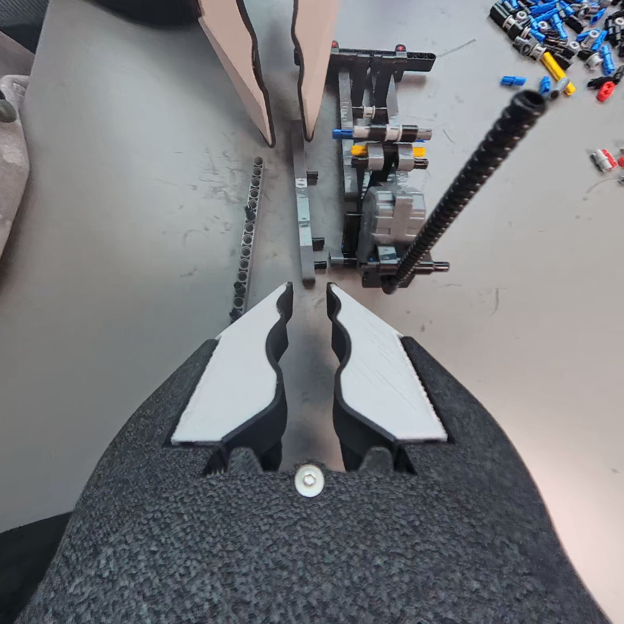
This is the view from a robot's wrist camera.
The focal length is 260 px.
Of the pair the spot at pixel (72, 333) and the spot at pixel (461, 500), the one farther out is the spot at pixel (72, 333).
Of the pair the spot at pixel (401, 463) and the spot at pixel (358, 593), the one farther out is the spot at pixel (401, 463).
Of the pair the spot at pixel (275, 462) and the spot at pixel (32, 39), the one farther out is the spot at pixel (32, 39).
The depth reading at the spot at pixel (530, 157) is 192 mm.
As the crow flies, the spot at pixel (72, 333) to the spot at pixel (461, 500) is 200 mm.
